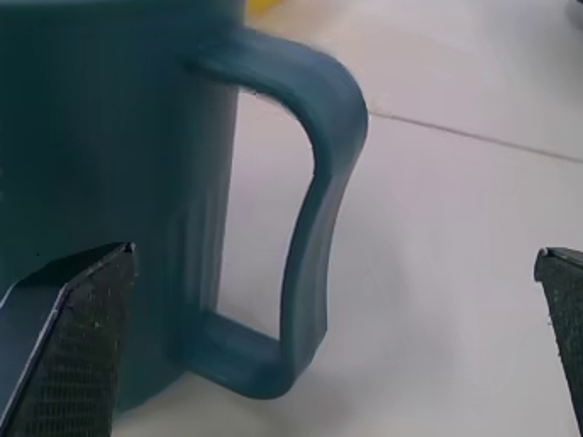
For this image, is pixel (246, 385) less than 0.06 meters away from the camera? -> no
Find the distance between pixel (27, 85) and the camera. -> It's roughly 0.092 meters from the lens.
